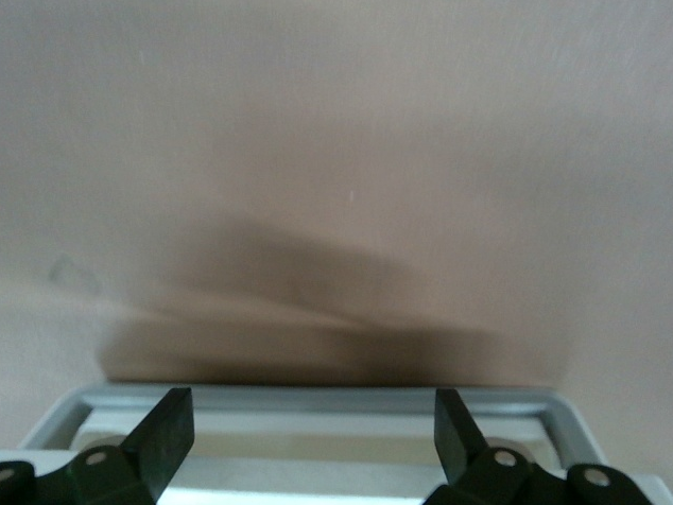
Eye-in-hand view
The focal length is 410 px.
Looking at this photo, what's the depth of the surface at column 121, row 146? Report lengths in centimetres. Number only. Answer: 17.5
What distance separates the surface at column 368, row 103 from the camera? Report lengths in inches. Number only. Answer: 6.2
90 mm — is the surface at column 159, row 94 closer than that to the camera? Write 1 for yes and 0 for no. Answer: 0
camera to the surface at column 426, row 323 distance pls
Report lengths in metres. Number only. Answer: 0.207
